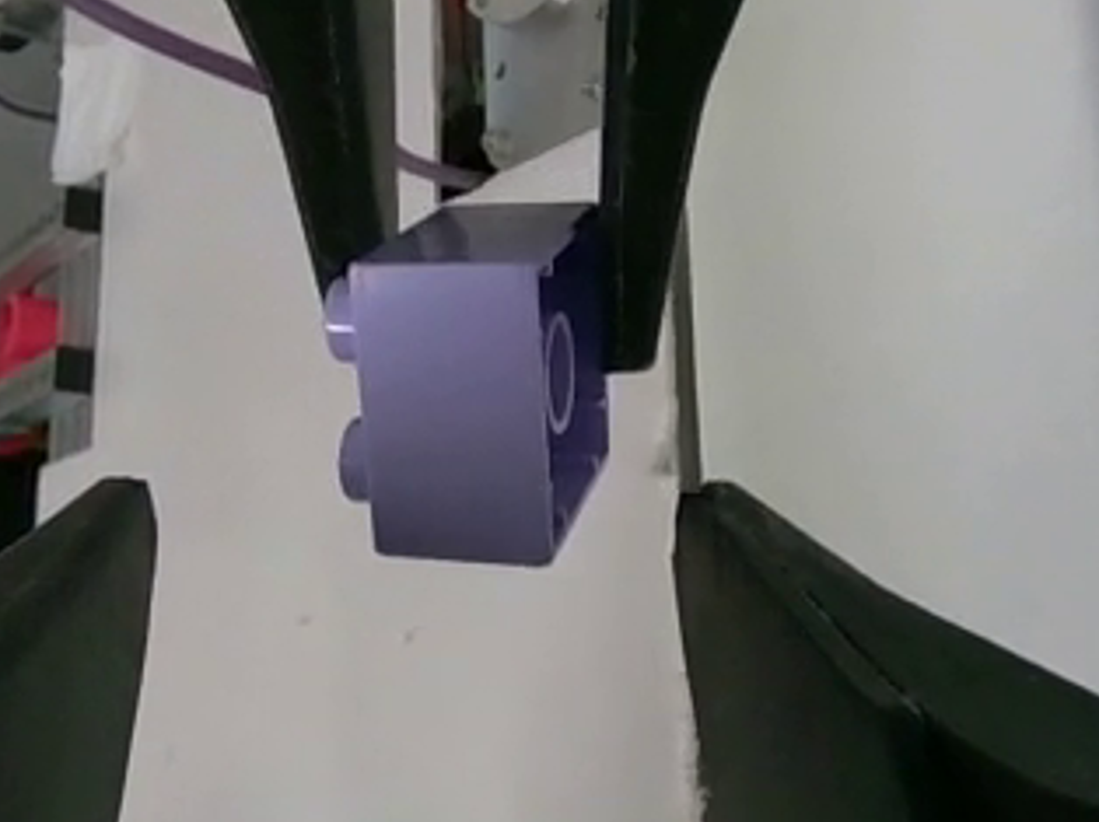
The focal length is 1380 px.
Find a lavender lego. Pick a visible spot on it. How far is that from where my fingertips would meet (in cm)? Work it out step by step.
Where the fingertips would meet: pixel (412, 512), depth: about 14.9 cm
Lavender lego: pixel (463, 320), depth: about 13.5 cm
Ahead = object depth - fingertip depth = 13.5 - 14.9 = -1.4 cm
Right of the fingertips: about 0.5 cm
Down from the fingertips: about -2.1 cm
Straight-line distance = sqrt(ahead^2 + right^2 + down^2) = sqrt((-1.4)^2 + 0.5^2 + (-2.1)^2) = 2.6 cm
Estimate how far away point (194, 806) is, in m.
0.68
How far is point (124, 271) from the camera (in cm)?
85.1
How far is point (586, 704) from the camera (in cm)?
45.6
